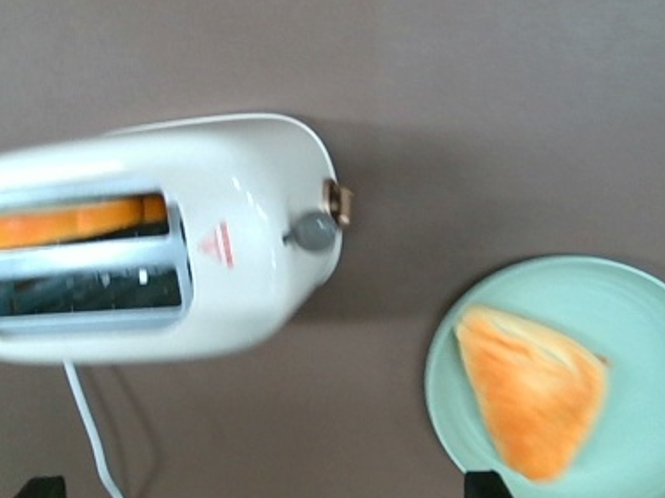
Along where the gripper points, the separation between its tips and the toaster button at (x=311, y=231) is 21.6 cm.
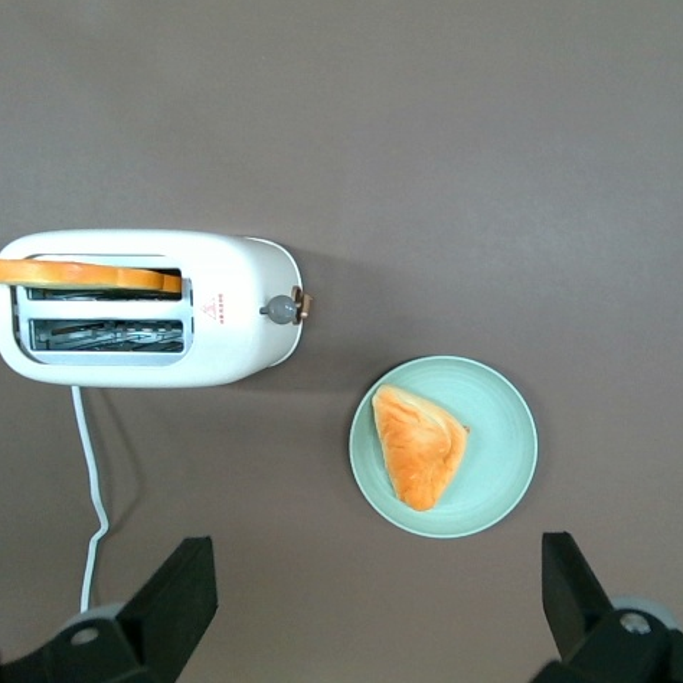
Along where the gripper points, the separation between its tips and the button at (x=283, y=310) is 31.2 cm.
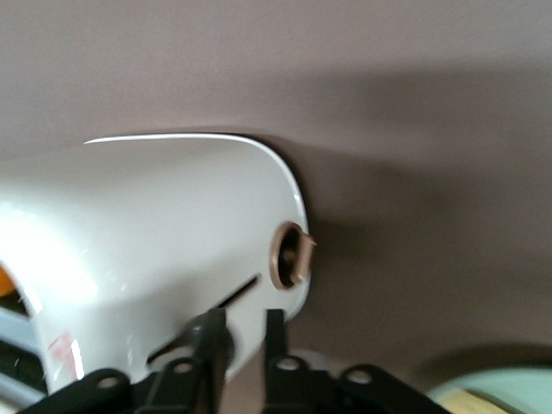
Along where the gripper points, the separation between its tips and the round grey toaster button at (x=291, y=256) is 8.6 cm.
